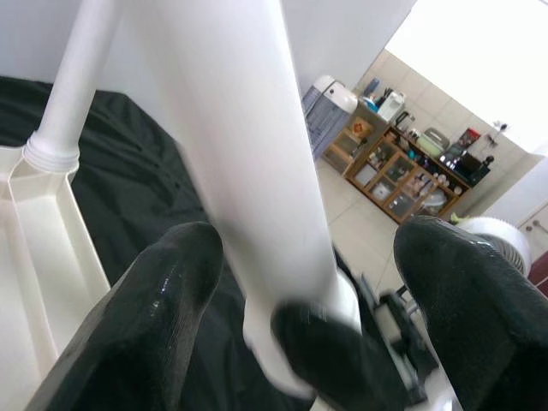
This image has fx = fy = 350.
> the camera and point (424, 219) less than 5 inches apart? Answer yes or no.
yes
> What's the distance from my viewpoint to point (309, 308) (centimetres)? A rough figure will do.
10
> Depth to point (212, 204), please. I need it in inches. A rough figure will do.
4
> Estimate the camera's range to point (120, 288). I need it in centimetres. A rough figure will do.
6
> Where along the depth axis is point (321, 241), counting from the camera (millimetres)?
103
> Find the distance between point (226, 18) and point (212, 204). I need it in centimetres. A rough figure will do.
5
